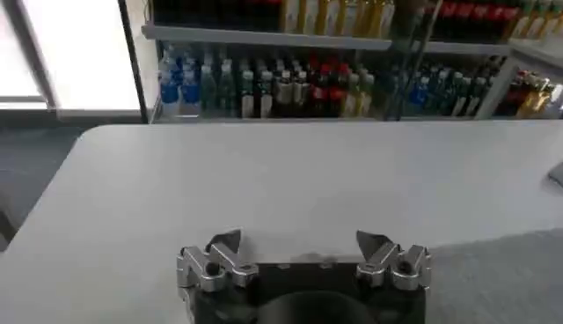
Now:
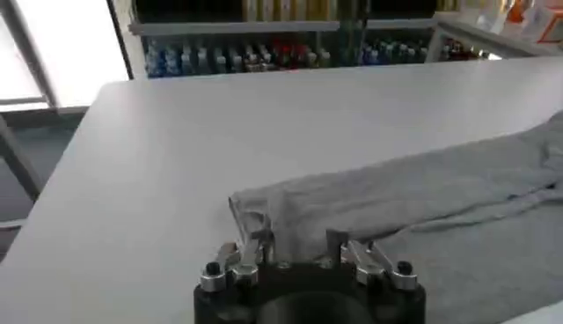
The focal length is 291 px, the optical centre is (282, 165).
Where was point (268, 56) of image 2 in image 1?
[303, 75]
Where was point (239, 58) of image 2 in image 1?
[269, 74]
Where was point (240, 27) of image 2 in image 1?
[275, 39]
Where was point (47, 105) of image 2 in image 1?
[45, 105]
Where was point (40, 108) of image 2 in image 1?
[37, 109]
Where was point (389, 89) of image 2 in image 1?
[541, 169]
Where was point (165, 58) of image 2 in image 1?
[182, 68]
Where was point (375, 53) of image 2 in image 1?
[425, 79]
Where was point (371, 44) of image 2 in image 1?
[421, 68]
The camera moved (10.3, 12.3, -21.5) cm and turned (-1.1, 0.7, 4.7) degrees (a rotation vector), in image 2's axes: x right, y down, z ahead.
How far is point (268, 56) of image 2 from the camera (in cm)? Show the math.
Match in image 1: (303, 75)
Lens distortion: small
Corrected for the turn = (303, 75) rotated by (1.1, -0.7, -4.7) degrees = (292, 68)
Disparity in x = 292 - 268 = 24 px
Pixels from centre = 292 - 282 = 10 px
Depth = (focal length * move right - pixels from centre * move ahead) / disparity = (291 * 10.3 - 10 * (-21.5)) / 24 = (2997.3 - (-215)) / 24 = 3212.3 / 24 = 133.8 cm
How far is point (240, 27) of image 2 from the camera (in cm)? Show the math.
Match in image 1: (275, 39)
Lens distortion: small
Corrected for the turn = (275, 39) rotated by (1.1, -0.7, -4.7) degrees = (261, 33)
Disparity in x = 261 - 240 = 21 px
Pixels from centre = 261 - 282 = -21 px
Depth = (focal length * move right - pixels from centre * move ahead) / disparity = (291 * 10.3 - (-21) * (-21.5)) / 21 = (2997.3 - 451.5) / 21 = 2545.8 / 21 = 121.2 cm
